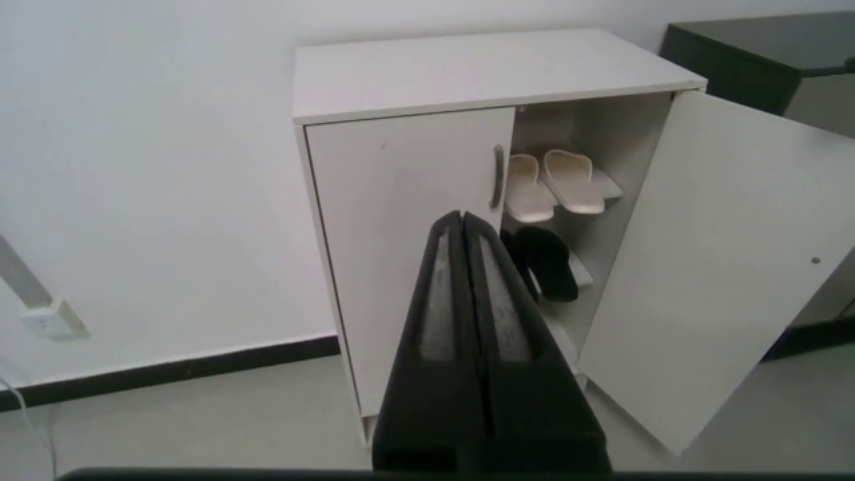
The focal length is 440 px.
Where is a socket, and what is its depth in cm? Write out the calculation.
Pixel: (51, 321)
Opposite edges: (31, 333), (75, 315)
Size in pixels = √((75 - 31)² + (333 - 315)²) = 48 px
Real size ≈ 8.7 cm
Distance from the camera = focal length × real size / size in pixels = 440 × 8.7 / 48 = 79.7 cm
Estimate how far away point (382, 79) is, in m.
0.508
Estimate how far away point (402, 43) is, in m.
0.631
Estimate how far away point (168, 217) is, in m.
0.763
